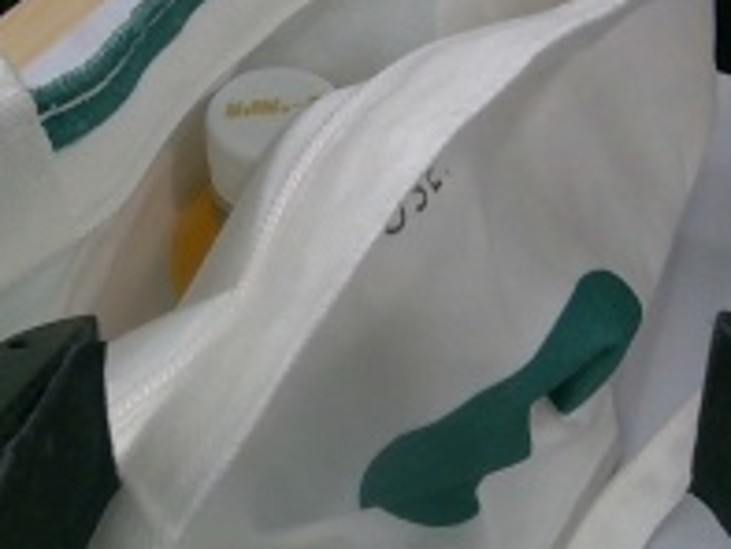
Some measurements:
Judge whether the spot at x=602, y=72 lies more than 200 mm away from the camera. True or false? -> true
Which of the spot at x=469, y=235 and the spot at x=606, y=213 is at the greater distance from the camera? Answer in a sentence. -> The spot at x=606, y=213 is the more distant one.
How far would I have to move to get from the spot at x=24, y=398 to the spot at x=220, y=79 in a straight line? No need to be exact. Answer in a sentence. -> They're about 99 mm apart.
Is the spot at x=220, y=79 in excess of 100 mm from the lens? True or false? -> true
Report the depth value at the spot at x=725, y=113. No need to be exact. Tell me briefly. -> Approximately 426 mm.
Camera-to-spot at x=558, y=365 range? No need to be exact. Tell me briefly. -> About 213 mm.
